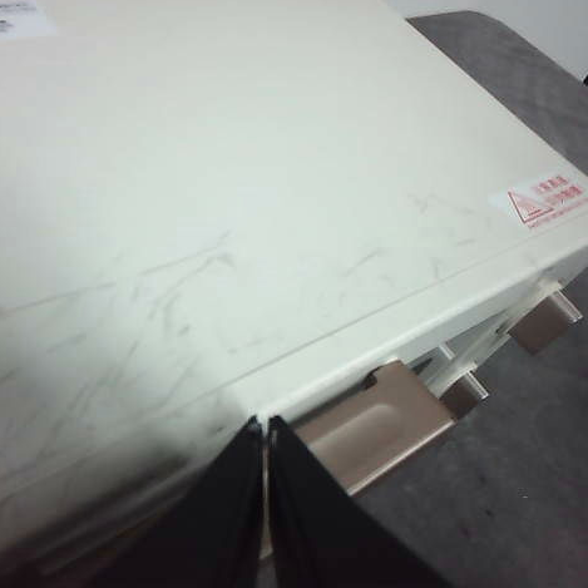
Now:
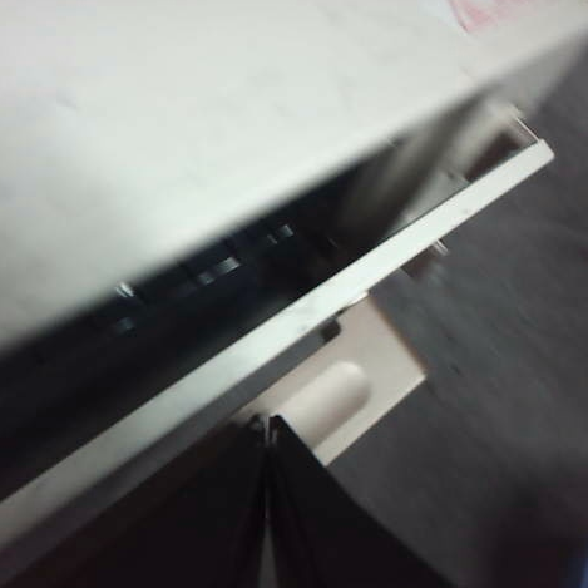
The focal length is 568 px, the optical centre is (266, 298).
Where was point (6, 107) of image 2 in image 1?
[184, 263]
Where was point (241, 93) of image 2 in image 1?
[357, 264]
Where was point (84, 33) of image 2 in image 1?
[239, 209]
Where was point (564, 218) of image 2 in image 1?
[585, 373]
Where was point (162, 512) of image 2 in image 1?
on the gripper
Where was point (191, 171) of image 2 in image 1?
[322, 324]
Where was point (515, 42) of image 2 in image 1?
[567, 238]
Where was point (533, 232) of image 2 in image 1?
[557, 383]
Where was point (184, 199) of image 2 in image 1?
[319, 348]
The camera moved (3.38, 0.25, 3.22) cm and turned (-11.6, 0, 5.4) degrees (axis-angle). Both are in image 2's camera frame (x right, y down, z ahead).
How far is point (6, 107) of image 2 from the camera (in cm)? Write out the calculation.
Match in image 1: (184, 263)
Lens distortion: small
Without the rotation = (184, 263) rotated by (11.6, 0, -5.4) degrees = (173, 153)
Disparity in x = 173 - 6 = 167 px
Pixels from centre = 173 - 266 = -93 px
Depth = (focal length * move right - pixels from centre * move ahead) / disparity = (568 * 3.38 - (-93) * 3.22) / 167 = (1919.84 - (-299.46)) / 167 = 2219.3 / 167 = 13.3 cm
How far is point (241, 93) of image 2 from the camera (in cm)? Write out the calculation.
Match in image 1: (357, 264)
Lens distortion: small
Without the rotation = (357, 264) rotated by (11.6, 0, -5.4) degrees = (351, 137)
Disparity in x = 351 - 241 = 110 px
Pixels from centre = 351 - 266 = 85 px
Depth = (focal length * move right - pixels from centre * move ahead) / disparity = (568 * 3.38 - 85 * 3.22) / 110 = (1919.84 - 273.7) / 110 = 1646.14 / 110 = 15.0 cm
